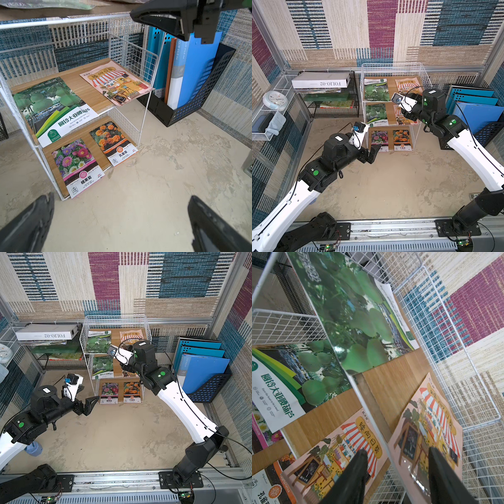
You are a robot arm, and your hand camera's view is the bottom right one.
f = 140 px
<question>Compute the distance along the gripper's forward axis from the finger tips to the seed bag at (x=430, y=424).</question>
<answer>Roughly 0.068 meters</answer>
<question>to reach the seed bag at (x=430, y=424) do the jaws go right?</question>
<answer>Yes</answer>
